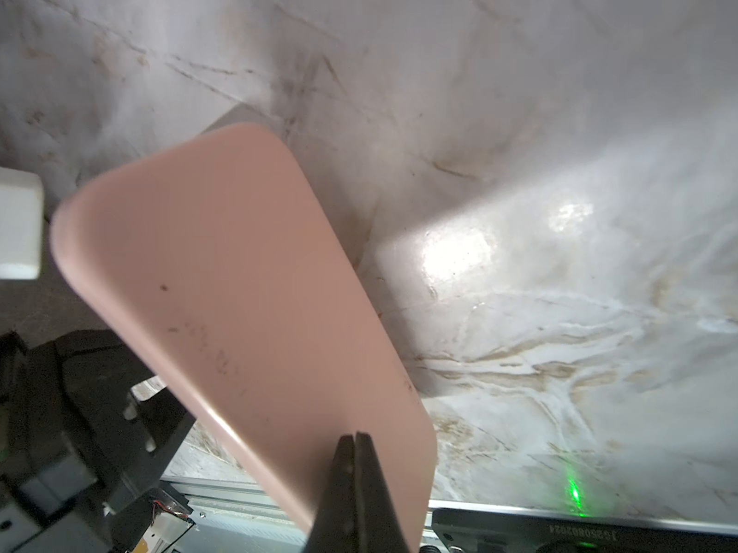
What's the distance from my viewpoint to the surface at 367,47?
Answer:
Its depth is about 97 mm.
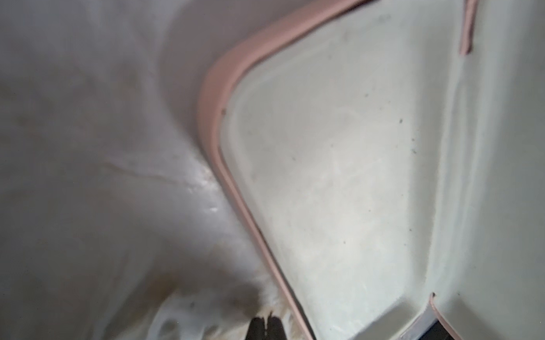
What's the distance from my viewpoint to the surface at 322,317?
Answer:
Its depth is about 116 mm.
